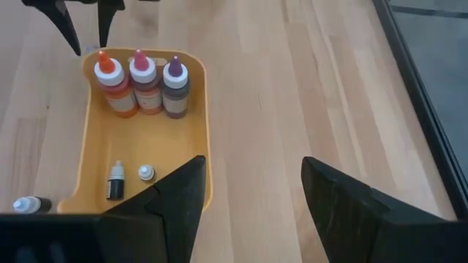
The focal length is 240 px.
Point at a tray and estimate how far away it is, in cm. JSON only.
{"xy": [158, 141], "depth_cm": 33.3}
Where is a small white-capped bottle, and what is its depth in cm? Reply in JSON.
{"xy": [147, 172], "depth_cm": 27.8}
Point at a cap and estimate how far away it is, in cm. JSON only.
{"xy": [142, 66], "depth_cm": 25.6}
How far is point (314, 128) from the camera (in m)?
0.396
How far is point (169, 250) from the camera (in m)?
0.064
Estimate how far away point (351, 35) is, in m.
0.495
